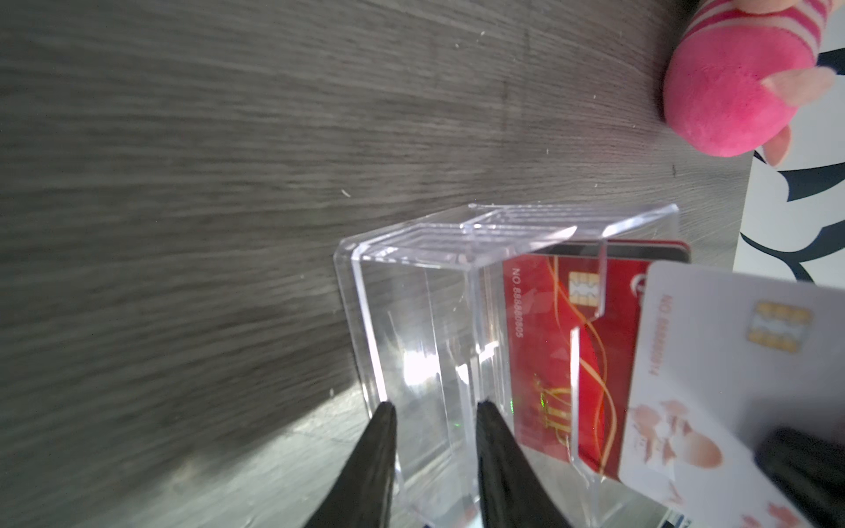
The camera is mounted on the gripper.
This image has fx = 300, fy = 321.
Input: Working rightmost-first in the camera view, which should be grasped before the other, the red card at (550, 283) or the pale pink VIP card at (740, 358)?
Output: the pale pink VIP card
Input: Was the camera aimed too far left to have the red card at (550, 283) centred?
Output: yes
